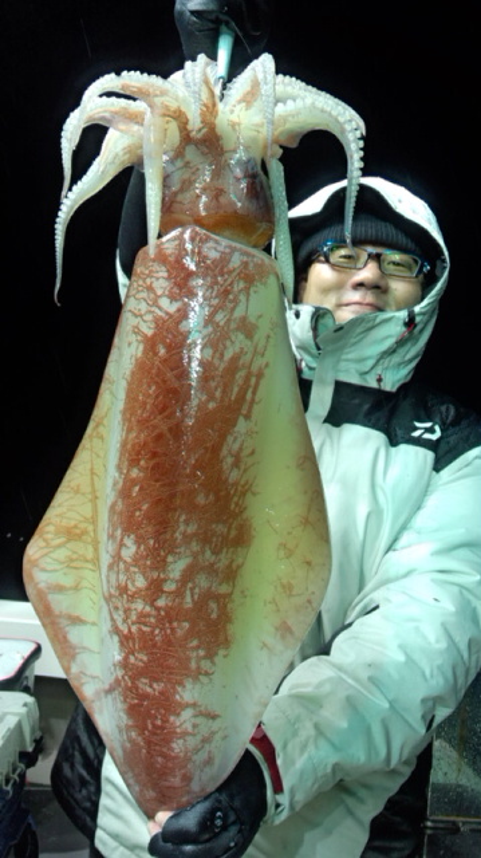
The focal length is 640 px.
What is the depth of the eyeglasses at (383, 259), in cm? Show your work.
Endpoints: (318, 252), (430, 269)
True size: about 15.4 cm
Size in the image = sqrt((430 - 318)^2 + (269 - 252)^2) = 113 px
Distance from the camera = focal length * true size / size in the image = 640 * 15.4 / 113 = 87.2 cm
